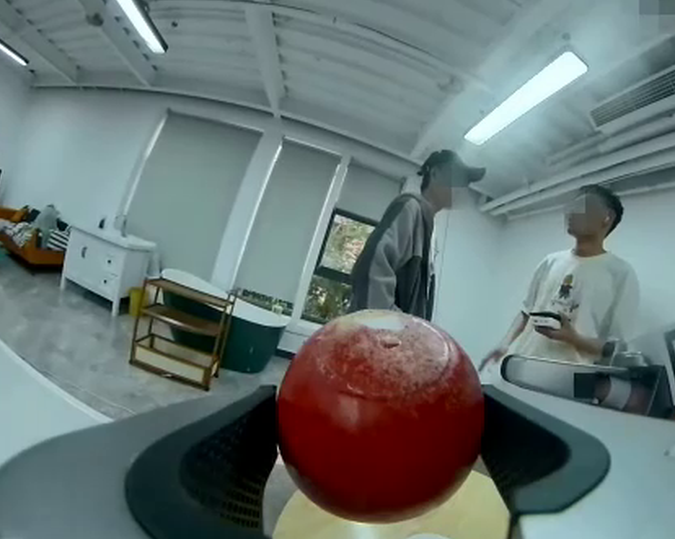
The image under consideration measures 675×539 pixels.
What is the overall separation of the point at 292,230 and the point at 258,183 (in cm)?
68.8

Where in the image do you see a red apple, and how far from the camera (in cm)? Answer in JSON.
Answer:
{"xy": [380, 416], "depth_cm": 5.9}

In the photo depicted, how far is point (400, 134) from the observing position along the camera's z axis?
2.570 m

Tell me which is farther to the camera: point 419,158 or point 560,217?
point 419,158

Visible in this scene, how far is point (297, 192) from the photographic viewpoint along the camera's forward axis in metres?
2.946

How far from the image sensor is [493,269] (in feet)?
9.434

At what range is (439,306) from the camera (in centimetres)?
285.1

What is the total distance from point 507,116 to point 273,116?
8.572 ft

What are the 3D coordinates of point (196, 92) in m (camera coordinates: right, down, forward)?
(-1.791, -2.134, 2.506)

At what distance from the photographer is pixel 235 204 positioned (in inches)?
110.07

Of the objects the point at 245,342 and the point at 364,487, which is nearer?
the point at 364,487

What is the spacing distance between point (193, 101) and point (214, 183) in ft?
4.013

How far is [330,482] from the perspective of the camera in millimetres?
62

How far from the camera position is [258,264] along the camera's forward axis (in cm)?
293.6

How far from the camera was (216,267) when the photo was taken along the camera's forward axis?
2.781m

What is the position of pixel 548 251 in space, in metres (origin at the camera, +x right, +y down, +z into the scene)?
(2.194, -0.201, 2.007)

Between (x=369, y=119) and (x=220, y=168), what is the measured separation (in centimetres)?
184.1

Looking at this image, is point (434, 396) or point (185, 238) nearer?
point (434, 396)
